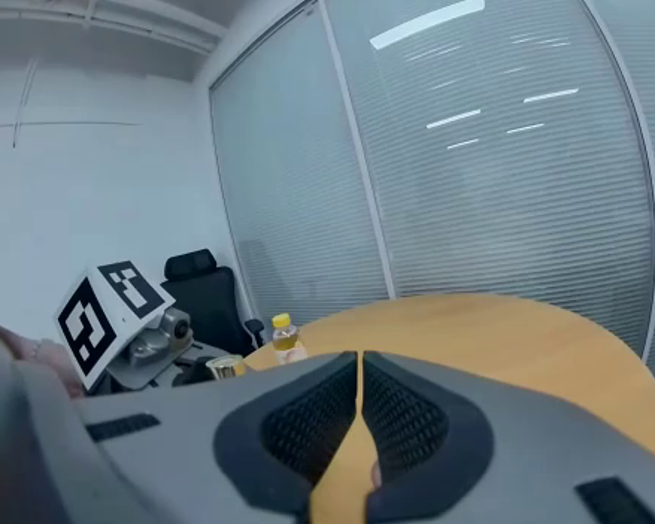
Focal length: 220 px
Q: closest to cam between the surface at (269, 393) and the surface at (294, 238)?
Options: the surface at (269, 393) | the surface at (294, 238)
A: the surface at (269, 393)
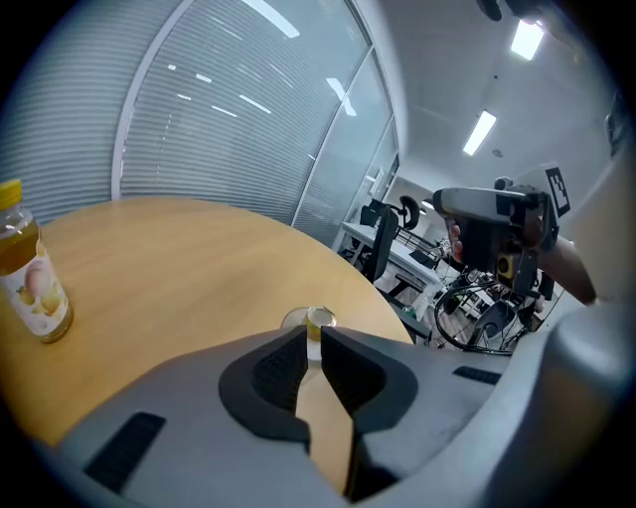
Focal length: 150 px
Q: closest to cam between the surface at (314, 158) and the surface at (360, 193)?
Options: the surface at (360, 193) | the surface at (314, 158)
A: the surface at (314, 158)
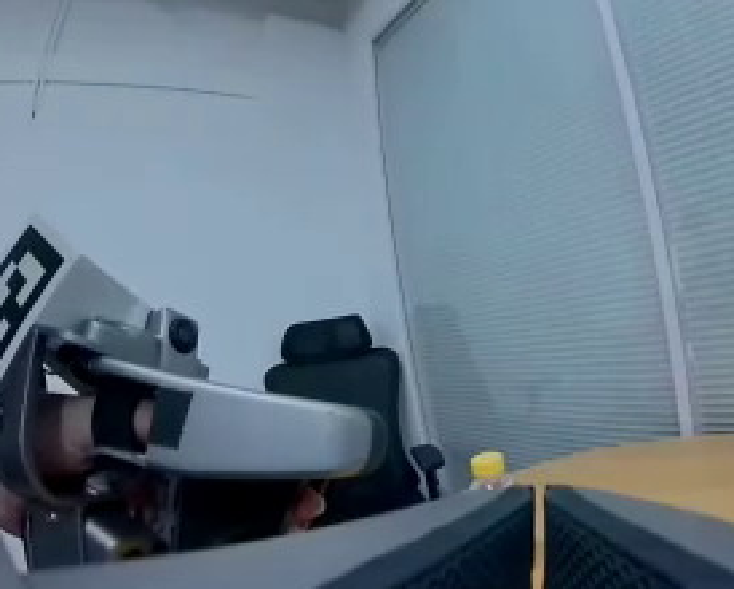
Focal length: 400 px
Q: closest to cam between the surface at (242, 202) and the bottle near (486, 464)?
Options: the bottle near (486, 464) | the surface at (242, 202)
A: the bottle near (486, 464)
